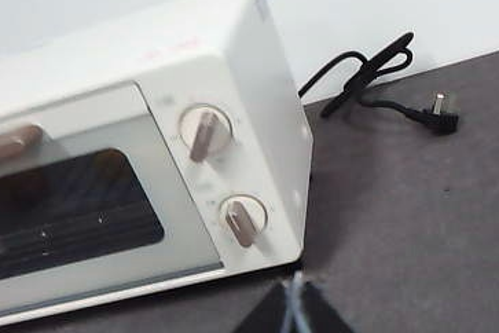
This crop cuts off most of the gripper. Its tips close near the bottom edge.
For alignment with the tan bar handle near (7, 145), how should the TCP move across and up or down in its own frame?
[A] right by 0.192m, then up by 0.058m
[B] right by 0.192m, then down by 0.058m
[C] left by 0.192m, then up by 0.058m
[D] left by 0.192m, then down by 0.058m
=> [D]
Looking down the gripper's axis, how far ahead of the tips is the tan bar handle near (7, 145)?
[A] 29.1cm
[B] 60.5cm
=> [A]
